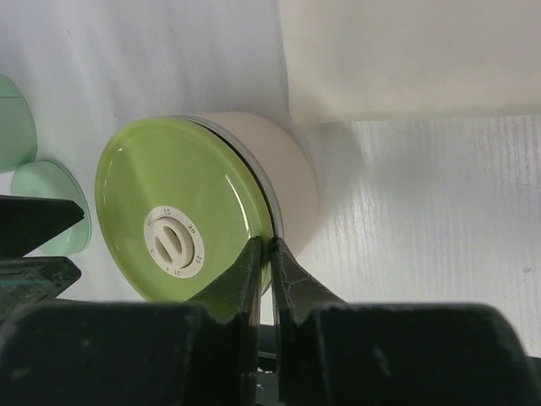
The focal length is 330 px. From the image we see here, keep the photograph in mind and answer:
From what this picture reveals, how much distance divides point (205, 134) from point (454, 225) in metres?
0.137

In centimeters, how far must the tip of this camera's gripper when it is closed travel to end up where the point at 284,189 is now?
2.8

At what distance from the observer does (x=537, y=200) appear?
0.155 meters

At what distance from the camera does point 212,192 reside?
15.0 centimetres

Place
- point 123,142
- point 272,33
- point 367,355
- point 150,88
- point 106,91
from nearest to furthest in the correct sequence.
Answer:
point 367,355 → point 123,142 → point 272,33 → point 150,88 → point 106,91

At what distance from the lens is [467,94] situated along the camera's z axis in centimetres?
14.5

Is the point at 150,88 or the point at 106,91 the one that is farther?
the point at 106,91

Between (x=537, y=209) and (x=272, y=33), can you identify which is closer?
(x=537, y=209)

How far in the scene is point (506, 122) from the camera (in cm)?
15.2

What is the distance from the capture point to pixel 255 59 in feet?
0.666

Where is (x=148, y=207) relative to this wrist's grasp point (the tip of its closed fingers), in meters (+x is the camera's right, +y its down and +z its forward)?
(-0.063, -0.015, 0.024)

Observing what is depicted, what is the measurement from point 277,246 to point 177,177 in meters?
0.063

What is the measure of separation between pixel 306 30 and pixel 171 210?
11.5 centimetres

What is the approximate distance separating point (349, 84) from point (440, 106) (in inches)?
1.76

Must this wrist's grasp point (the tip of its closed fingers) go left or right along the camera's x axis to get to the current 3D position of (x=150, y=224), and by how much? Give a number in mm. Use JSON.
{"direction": "left", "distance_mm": 63}

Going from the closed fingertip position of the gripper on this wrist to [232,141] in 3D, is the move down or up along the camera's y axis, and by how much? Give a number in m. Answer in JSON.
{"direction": "up", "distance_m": 0.045}

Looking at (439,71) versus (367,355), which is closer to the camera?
(367,355)

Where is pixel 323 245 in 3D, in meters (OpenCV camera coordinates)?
(0.035, 0.027, 0.217)

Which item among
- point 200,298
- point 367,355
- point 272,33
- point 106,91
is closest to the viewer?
point 367,355

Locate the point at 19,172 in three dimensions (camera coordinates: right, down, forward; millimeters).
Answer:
(-258, -32, 337)

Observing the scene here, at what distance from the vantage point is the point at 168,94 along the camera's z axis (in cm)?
24.3

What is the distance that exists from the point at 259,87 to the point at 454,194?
128 mm

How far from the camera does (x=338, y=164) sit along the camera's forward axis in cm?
19.7

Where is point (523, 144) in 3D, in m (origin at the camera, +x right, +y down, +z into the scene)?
(0.118, -0.028, 0.152)

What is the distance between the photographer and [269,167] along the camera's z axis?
6.15 inches

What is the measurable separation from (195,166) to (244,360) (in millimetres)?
109

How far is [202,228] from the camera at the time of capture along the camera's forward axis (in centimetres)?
15.9
